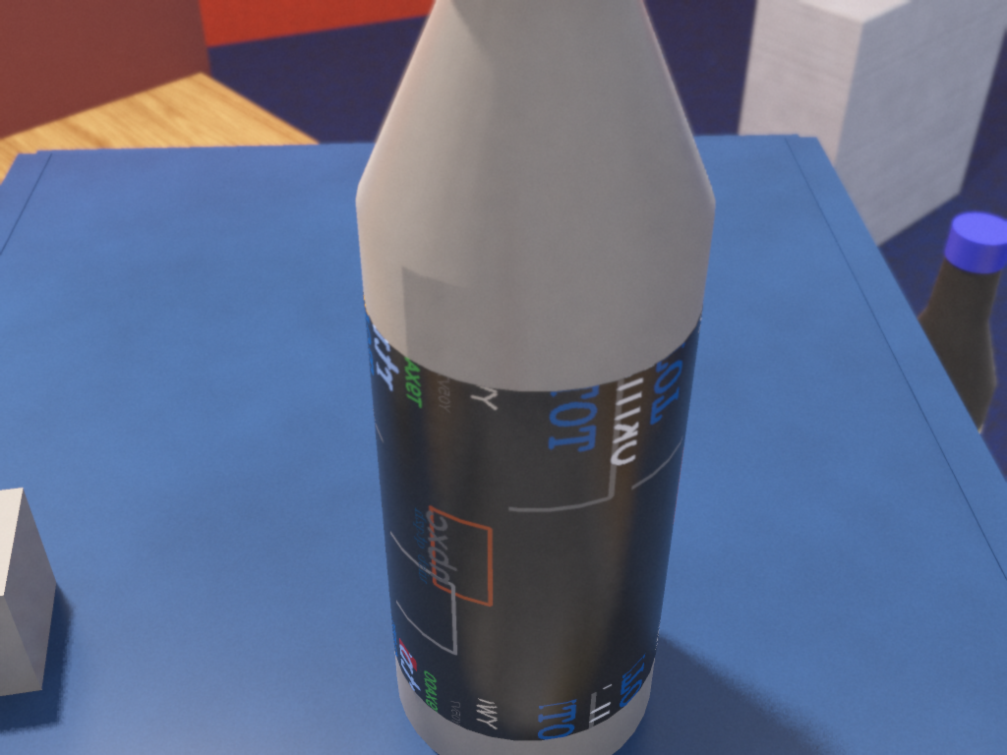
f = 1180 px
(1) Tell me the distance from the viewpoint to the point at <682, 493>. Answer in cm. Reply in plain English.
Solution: As far as I can tell, the point at <682, 493> is 30.7 centimetres from the camera.
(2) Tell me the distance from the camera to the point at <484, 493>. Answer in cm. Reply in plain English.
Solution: The point at <484, 493> has a depth from the camera of 19.1 centimetres.
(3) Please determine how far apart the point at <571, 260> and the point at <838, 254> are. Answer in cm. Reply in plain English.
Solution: The vector from the point at <571, 260> to the point at <838, 254> has a length of 25.6 centimetres.
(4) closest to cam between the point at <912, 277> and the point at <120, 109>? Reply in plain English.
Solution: In the comparison between the point at <912, 277> and the point at <120, 109>, the closer to the camera is the point at <120, 109>.
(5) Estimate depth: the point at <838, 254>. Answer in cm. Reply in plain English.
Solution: From the lens, the point at <838, 254> is about 39.6 centimetres away.
